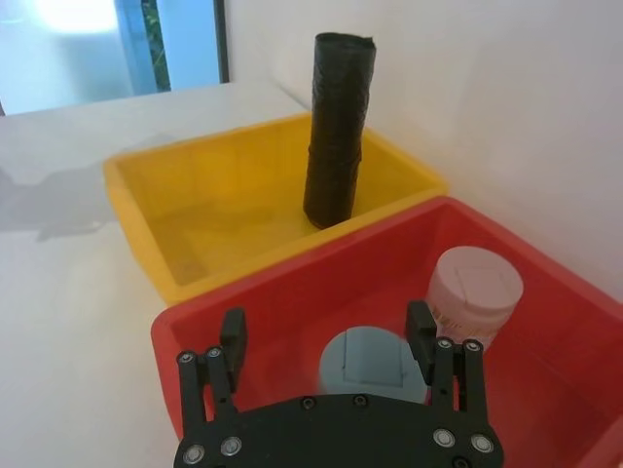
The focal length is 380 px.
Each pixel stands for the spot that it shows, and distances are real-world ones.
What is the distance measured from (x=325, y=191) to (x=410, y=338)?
18.2 cm

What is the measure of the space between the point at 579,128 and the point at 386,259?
164mm

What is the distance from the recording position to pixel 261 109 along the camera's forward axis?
0.567 meters

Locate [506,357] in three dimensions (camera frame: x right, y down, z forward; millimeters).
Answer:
(136, 86, 266)

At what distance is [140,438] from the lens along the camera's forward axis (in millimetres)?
223

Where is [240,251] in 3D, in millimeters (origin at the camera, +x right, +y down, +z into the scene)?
(-64, 15, 338)

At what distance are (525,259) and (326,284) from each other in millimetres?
134

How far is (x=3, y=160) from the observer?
427mm

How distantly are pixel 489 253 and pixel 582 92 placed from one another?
0.136 metres

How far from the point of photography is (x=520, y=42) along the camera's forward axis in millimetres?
284

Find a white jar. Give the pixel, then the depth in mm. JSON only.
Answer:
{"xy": [474, 289], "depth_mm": 213}

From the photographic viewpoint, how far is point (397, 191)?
34.8 centimetres

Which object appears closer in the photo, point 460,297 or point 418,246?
point 460,297

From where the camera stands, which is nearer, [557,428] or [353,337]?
[353,337]

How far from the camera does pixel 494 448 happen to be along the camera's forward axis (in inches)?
3.89

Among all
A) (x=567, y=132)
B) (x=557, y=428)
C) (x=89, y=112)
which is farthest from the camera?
(x=89, y=112)

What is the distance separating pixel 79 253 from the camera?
327mm

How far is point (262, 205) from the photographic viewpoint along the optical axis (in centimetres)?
38.6

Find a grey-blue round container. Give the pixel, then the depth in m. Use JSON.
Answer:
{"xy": [369, 361], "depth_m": 0.173}
